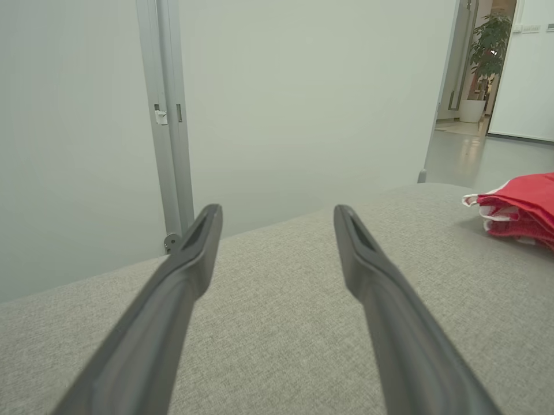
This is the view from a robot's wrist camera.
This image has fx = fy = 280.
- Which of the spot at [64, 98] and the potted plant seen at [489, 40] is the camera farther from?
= potted plant seen at [489, 40]
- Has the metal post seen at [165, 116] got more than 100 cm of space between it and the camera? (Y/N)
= N
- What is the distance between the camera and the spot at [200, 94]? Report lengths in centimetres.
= 55.9
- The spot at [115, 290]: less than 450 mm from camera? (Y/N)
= Y
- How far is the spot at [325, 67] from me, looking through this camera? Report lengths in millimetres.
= 712
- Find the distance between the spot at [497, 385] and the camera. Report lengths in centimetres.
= 16.3
